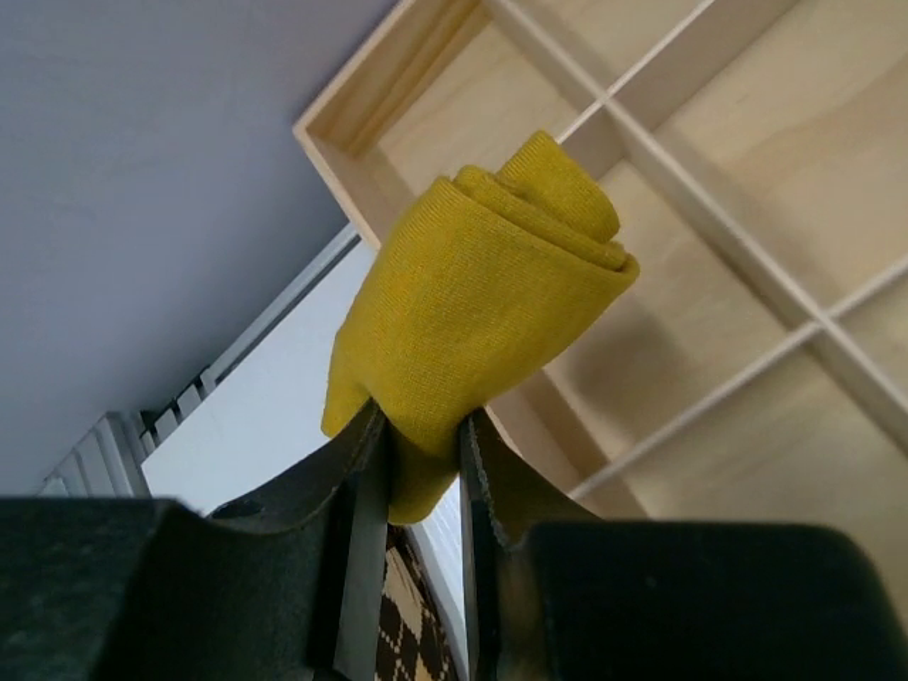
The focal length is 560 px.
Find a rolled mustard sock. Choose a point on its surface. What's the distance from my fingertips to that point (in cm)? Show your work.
Where the fingertips would meet: at (429, 410), depth ≈ 14.9 cm
Rolled mustard sock: at (475, 298), depth ≈ 11.6 cm
Forward = object depth − fingertip depth = 11.6 − 14.9 = -3.3 cm
Right of the fingertips ≈ 1.1 cm
Down from the fingertips ≈ -2.7 cm
Distance = √(forward² + right² + down²) = √((-3.3)² + 1.1² + (-2.7)²) = 4.4 cm
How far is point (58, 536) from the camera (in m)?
0.032
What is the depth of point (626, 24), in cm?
24.4
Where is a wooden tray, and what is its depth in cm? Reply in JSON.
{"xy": [710, 213], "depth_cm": 20.0}
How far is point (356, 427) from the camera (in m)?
0.117
